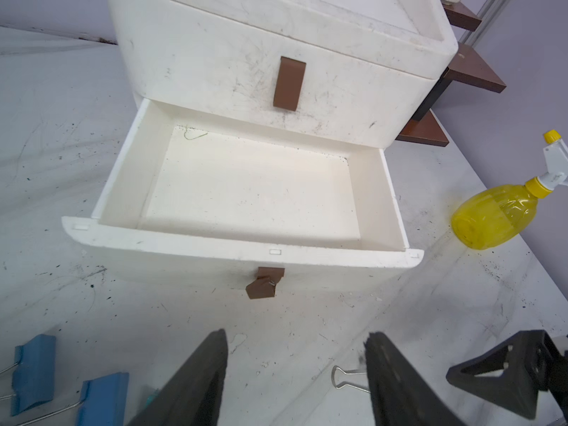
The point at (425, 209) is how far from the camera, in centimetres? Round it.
About 45 centimetres

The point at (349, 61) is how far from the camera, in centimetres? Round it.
About 18 centimetres

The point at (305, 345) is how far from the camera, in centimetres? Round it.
About 29 centimetres

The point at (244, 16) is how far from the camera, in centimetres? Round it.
About 16 centimetres

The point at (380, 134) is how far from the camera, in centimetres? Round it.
About 24 centimetres

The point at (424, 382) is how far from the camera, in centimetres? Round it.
About 7 centimetres

